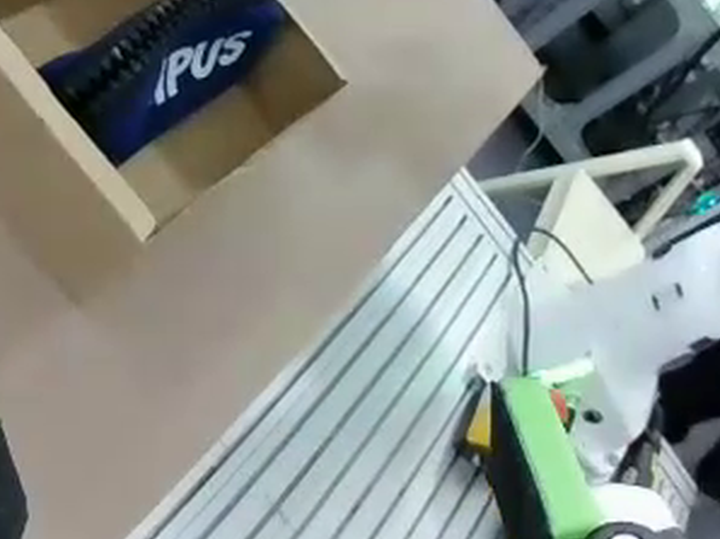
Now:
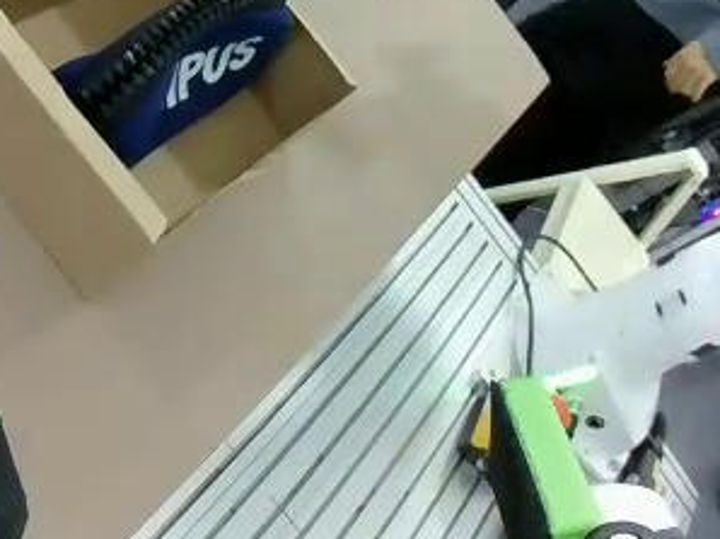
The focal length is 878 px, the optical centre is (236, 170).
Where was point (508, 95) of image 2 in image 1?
[501, 87]
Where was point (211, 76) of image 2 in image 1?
[200, 71]
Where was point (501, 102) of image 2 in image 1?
[494, 94]
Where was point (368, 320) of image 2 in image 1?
[363, 314]
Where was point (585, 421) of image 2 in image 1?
[583, 416]
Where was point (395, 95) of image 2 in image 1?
[386, 89]
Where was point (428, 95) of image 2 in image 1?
[421, 88]
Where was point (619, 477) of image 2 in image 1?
[617, 471]
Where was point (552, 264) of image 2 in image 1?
[547, 257]
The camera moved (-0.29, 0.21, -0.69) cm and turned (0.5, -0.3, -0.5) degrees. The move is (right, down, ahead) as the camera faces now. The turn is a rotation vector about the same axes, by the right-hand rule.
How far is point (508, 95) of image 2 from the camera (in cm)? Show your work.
Match in image 1: (501, 87)
Lens distortion: too large to triangulate
Depth: about 93.6 cm
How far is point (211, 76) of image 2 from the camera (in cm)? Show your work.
Match in image 1: (200, 71)
Lens distortion: small
With the camera's turn undone = (200, 71) rotated by (-0.5, 0.3, 0.5) degrees = (205, 78)
Shift in x = 205 - 211 = -6 px, too small to triangulate
Depth: about 56.8 cm
